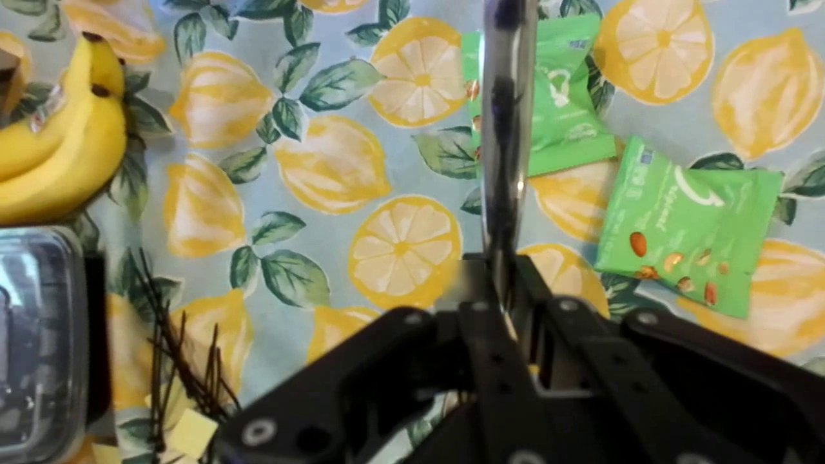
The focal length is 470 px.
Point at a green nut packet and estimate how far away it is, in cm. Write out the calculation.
Location: (688, 214)
Endpoints: (608, 206), (761, 246)
Apparent span = sqrt((761 - 608)**2 + (246 - 206)**2) = 158 px
Actual span ~ 9.1 cm
Distance = focal length * actual span / apparent span = 470 * 9.1 / 158 = 27.1 cm
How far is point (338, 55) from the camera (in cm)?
34.1
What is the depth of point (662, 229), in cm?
27.4
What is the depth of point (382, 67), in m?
0.334
